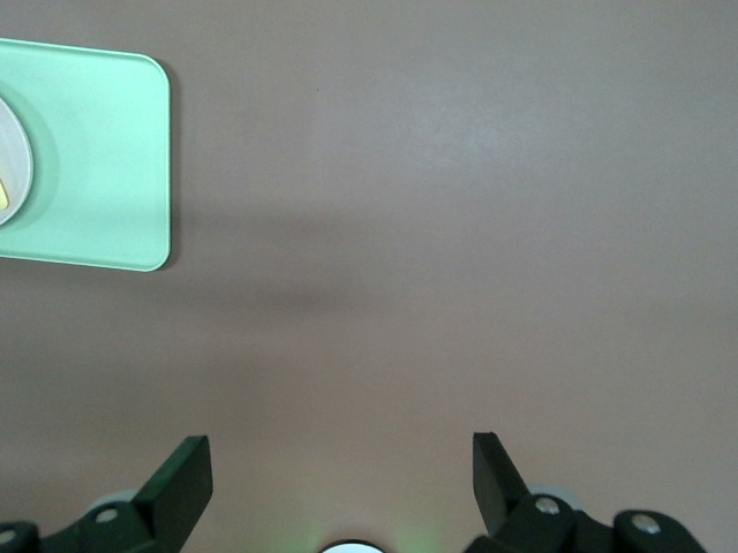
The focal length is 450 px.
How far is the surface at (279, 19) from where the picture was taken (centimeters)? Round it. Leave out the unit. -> 52
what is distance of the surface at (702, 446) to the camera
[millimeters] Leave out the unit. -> 646
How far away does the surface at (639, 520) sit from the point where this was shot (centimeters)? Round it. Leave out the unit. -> 9
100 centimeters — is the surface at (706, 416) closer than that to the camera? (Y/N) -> Y
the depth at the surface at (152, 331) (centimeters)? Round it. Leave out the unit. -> 62
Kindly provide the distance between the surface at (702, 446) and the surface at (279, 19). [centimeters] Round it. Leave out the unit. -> 82
